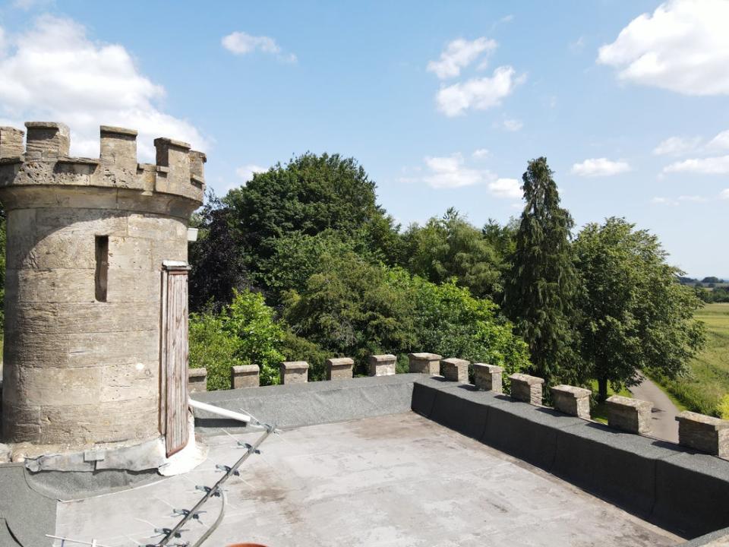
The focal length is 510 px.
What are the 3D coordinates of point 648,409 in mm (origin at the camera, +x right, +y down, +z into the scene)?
(4112, 1971, 7379)

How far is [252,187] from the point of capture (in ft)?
124

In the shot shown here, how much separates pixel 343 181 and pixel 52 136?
34.3 m

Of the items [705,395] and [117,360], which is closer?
[117,360]

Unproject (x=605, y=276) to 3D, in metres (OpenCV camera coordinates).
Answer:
(14.66, 0.21, 31.03)

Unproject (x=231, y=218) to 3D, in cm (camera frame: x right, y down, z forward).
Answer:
(-853, -354, 3284)

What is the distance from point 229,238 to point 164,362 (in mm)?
20035

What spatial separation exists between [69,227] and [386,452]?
18.9 ft

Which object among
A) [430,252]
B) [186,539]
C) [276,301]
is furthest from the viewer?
[430,252]

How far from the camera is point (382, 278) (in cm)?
2041

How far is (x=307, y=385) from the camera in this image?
10.6m

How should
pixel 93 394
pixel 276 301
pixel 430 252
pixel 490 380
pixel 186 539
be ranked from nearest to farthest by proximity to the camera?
pixel 186 539 → pixel 93 394 → pixel 490 380 → pixel 276 301 → pixel 430 252

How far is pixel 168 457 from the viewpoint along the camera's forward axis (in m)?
7.21

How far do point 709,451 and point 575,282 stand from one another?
23560 mm

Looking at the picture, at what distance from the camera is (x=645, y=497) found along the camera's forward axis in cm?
627

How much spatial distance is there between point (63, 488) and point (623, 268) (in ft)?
101

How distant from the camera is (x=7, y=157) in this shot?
649 cm

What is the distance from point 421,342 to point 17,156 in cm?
1417

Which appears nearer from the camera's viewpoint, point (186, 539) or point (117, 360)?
point (186, 539)

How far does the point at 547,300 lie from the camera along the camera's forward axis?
89.4 ft

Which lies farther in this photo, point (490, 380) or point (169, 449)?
point (490, 380)

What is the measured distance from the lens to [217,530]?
19.1 ft

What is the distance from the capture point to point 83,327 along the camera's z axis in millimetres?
6613
